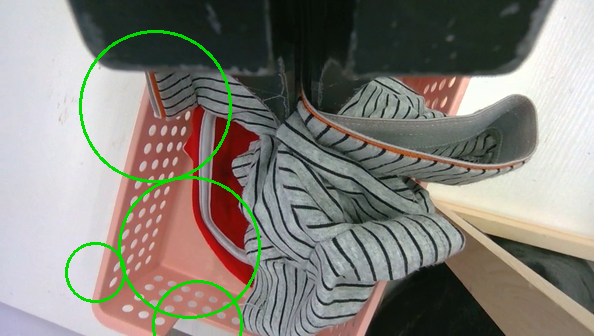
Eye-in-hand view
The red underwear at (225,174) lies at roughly 217 millimetres from the camera.
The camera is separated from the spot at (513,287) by 114 millimetres.
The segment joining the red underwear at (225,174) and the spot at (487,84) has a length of 243 millimetres.
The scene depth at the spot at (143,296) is 272 millimetres.
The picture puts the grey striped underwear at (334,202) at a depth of 109 millimetres.
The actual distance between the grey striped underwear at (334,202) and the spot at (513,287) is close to 76 millimetres.
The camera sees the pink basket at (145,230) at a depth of 274 millimetres.
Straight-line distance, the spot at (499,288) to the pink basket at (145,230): 268 millimetres.
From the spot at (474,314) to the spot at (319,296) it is 123 millimetres.
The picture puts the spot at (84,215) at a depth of 326 millimetres.
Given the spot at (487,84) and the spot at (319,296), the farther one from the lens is the spot at (487,84).
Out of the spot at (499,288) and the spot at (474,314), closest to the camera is the spot at (499,288).
